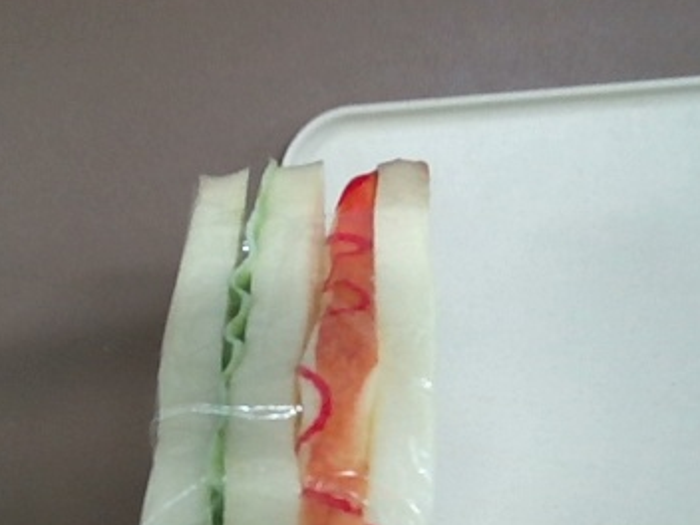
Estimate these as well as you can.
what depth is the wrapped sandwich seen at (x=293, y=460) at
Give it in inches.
approx. 4.8 inches
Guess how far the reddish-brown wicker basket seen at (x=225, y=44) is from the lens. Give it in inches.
not in this picture
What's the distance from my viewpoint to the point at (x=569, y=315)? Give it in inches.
approx. 14.0 inches
